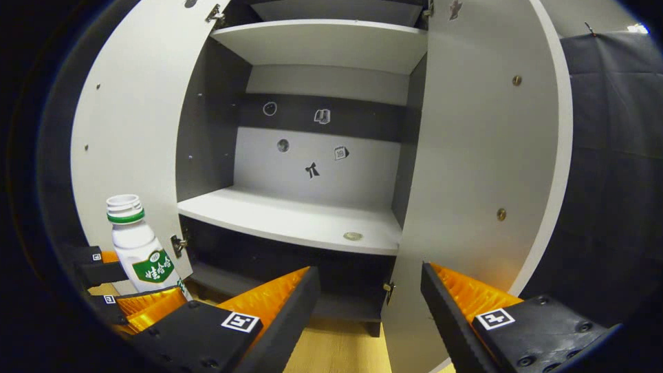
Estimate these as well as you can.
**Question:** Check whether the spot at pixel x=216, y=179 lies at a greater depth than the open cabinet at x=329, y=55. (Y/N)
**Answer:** Y

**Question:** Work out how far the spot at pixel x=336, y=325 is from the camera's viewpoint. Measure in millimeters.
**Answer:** 515 millimeters

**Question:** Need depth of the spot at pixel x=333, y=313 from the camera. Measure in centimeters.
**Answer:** 42.8 centimeters

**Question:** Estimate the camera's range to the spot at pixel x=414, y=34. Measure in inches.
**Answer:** 11.5 inches

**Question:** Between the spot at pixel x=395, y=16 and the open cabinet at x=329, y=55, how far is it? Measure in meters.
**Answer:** 0.232 meters

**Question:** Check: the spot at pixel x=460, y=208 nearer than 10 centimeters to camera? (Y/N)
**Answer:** N

